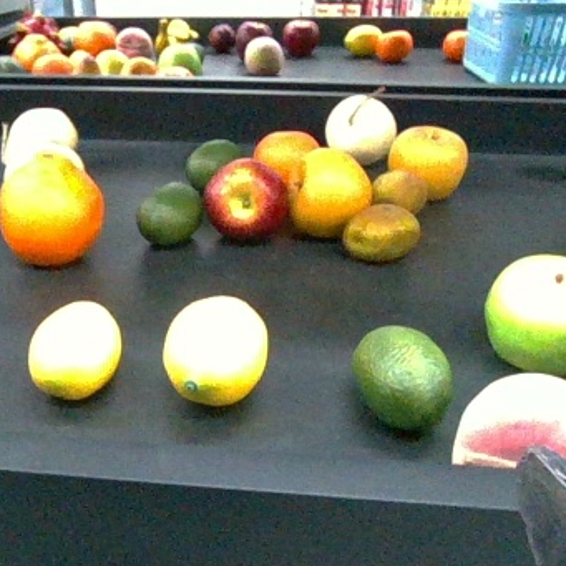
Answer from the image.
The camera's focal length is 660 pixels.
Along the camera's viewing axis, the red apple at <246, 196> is 64.7 cm out.
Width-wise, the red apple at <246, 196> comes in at 8.5 cm.
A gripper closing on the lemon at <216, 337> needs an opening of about 6.6 cm.
